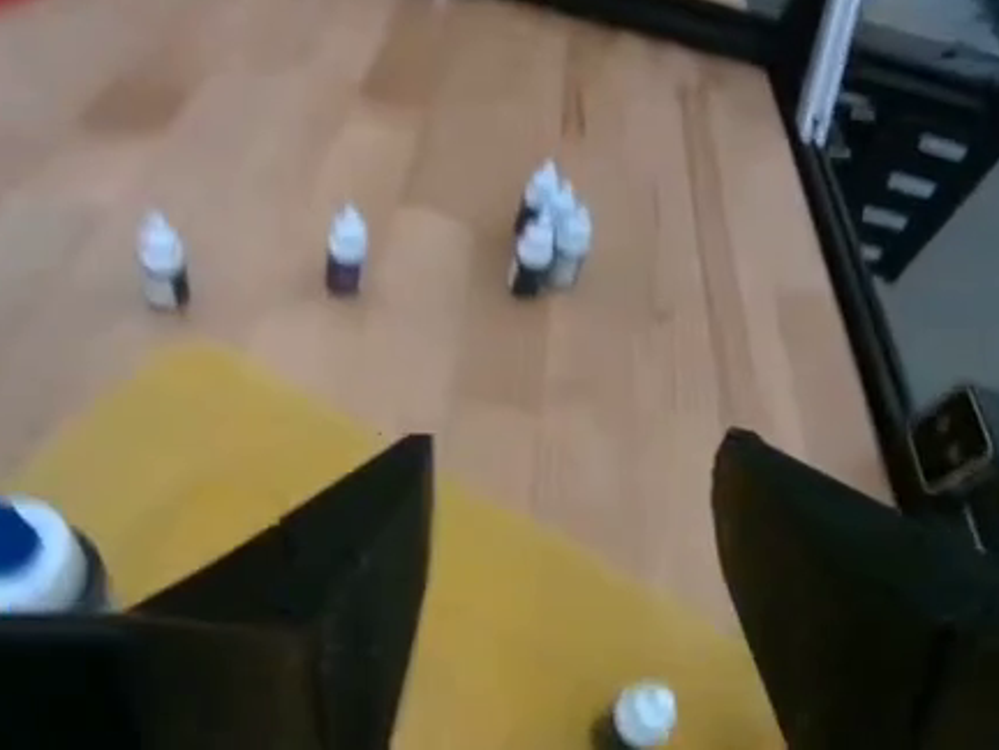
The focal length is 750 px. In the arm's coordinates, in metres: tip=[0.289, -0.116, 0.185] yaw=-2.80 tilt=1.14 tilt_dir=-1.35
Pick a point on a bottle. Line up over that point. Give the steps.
Bottle: pixel (17, 563)
Where the gripper would land: below the picture
Error right in the picture ≈ -0.100 m
Error up in the picture ≈ 0.018 m
Picture right, in the arm's axes = (cos(yaw), sin(yaw)) = (cos(-2.80), sin(-2.80)) = (-0.942, -0.335)
Picture up, in the arm's axes = (-sin(yaw), cos(yaw)) = (0.335, -0.942)
Move = error right * picture right + error up * picture up = -0.100 * (-0.942, -0.335) + 0.018 * (0.335, -0.942) = (0.100, 0.017) m
Target = tip + move = (0.289, -0.116) + (0.100, 0.017) = (0.389, -0.099) m
Length of the move = sqrt(0.100^2 + 0.017^2) = 0.101 m
Already lined up (within 0.02 m)? 0.101 >= 0.02, so no
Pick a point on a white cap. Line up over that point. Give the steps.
White cap: pixel (644, 716)
Where the gripper would land: below the picture
Error right in the picture ≈ 0.077 m
Error up in the picture ≈ 0.019 m
Picture right, in the arm's axes = (cos(yaw), sin(yaw)) = (cos(-2.80), sin(-2.80)) = (-0.942, -0.335)
Picture up, in the arm's axes = (-sin(yaw), cos(yaw)) = (0.335, -0.942)
Move = error right * picture right + error up * picture up = 0.077 * (-0.942, -0.335) + 0.019 * (0.335, -0.942) = (-0.066, -0.044) m
Target = tip + move = (0.289, -0.116) + (-0.066, -0.044) = (0.223, -0.160) m
Length of the move = sqrt((-0.066)^2 + (-0.044)^2) = 0.079 m
Already lined up (within 0.02 m)? 0.079 >= 0.02, so no
